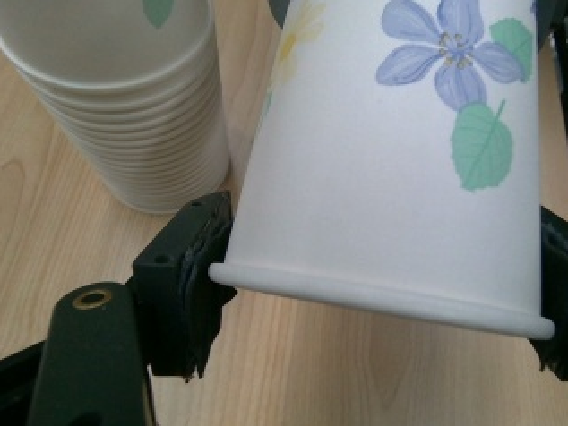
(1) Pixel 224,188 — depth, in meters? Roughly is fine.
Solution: That's 0.23 meters.
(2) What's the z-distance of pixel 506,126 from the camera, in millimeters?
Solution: It's 70 millimeters away.
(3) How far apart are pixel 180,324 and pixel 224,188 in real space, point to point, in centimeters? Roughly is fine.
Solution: Roughly 16 centimeters.
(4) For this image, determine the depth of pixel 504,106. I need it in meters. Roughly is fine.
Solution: Pixel 504,106 sits about 0.07 meters away.
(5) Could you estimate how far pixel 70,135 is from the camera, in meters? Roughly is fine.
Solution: I'd say 0.17 meters.
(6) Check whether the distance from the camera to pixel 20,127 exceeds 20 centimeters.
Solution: yes
